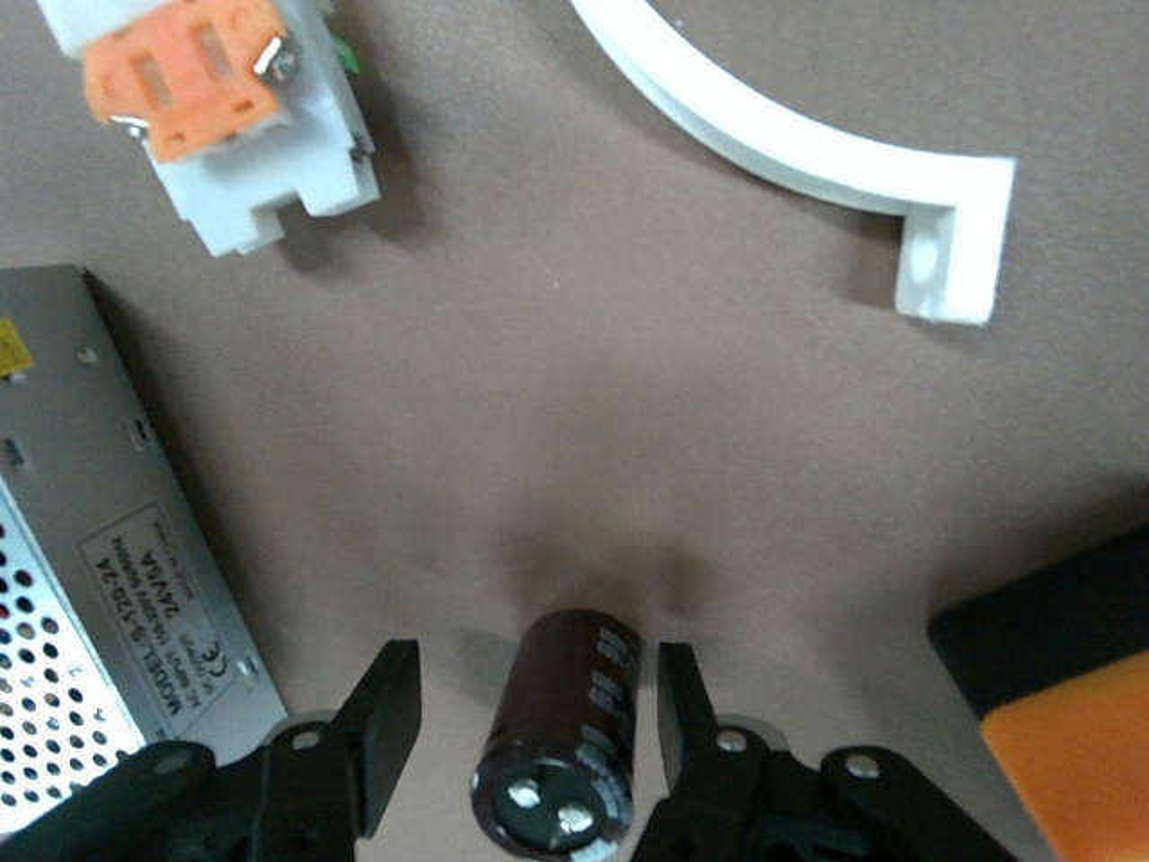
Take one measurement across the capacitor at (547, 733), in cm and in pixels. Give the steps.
Actual size ≈ 2.7 cm
Endpoints: (490, 731), (633, 738)
Apparent size = √((633 − 490)² + (738 − 731)²) = 143 px
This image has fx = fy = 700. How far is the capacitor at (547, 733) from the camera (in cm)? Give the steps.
Depth = focal length × actual size / apparent size = 700 × 2.7 / 143 = 13.2 cm
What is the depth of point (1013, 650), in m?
0.13
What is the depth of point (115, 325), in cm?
15.3
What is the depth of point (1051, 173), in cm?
12.2
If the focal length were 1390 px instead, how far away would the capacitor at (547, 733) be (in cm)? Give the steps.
Depth = focal length × actual size / apparent size = 1390 × 2.7 / 143 = 26.2 cm
